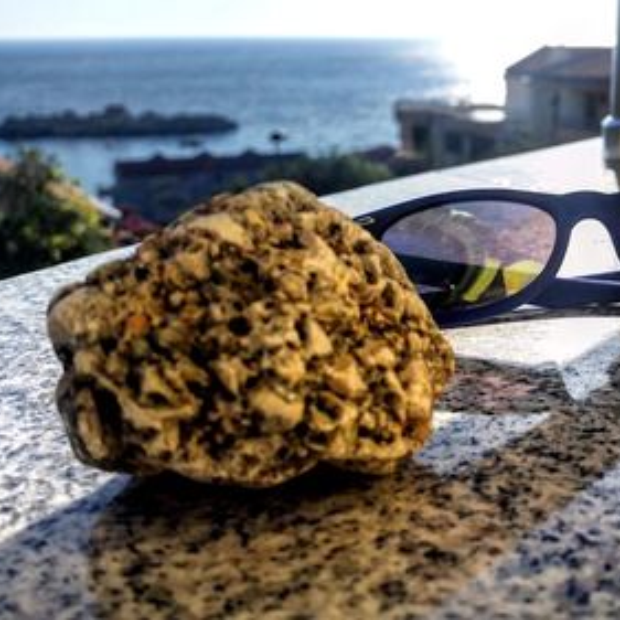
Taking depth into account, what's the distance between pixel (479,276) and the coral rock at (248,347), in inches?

It comes to 5.4 inches.

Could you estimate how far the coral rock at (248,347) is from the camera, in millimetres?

317 millimetres or so.

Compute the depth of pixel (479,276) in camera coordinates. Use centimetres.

It's about 44.4 centimetres away.

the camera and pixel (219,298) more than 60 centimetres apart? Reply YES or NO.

NO

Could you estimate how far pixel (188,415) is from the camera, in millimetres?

It's about 314 millimetres away.

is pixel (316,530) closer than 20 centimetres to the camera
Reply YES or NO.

NO

